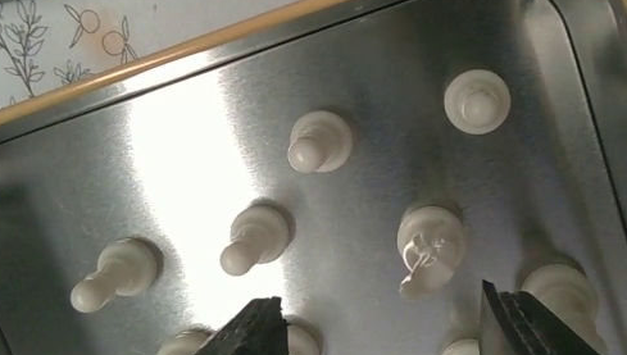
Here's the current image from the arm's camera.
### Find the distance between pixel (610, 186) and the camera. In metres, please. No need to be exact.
Close to 0.13 m.

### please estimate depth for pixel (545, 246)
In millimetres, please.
Depth: 141 mm.

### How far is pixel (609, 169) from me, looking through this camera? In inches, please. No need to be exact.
Roughly 5 in.

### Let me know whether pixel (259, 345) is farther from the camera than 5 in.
no

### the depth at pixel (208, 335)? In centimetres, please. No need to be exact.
It's roughly 17 cm from the lens.

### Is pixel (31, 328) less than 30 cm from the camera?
yes

